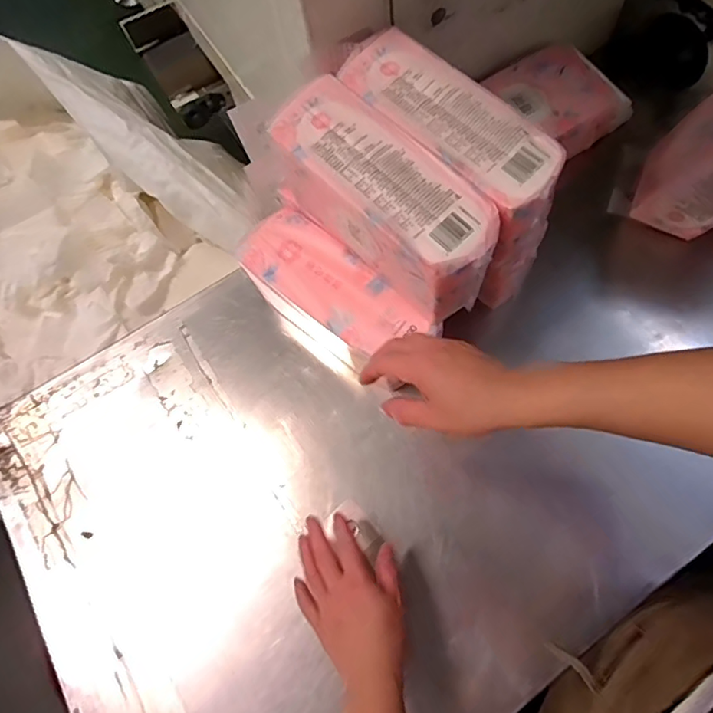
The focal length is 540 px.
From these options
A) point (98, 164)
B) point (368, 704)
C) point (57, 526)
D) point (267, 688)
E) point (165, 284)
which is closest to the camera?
point (368, 704)

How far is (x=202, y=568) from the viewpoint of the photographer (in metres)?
0.64

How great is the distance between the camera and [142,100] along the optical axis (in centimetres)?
138.4

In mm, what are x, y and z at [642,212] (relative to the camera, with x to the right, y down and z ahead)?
(387, -195, 689)

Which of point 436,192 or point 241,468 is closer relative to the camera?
point 436,192

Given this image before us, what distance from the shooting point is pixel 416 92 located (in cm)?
49.2

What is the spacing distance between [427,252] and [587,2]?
0.50 metres

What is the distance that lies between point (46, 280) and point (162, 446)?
66.1cm

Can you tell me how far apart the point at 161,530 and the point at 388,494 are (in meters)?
0.26

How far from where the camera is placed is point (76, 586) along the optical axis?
64.6 centimetres

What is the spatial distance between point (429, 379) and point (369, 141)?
235mm

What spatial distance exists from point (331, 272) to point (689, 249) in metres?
0.52

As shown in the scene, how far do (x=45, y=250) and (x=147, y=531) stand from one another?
2.639ft

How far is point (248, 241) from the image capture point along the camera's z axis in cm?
61.0

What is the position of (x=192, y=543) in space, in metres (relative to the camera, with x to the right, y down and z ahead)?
(-0.185, 0.210, 0.653)

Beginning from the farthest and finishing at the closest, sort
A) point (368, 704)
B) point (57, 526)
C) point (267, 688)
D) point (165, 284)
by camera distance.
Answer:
point (165, 284)
point (57, 526)
point (267, 688)
point (368, 704)

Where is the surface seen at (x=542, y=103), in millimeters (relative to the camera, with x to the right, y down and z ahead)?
(246, -334, 667)

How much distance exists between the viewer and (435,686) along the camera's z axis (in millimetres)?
583

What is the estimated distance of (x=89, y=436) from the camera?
2.306 ft

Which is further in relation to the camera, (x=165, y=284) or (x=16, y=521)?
(x=165, y=284)

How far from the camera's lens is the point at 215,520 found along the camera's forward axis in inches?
26.03

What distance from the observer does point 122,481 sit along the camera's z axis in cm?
68.5

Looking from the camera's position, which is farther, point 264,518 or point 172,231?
point 172,231
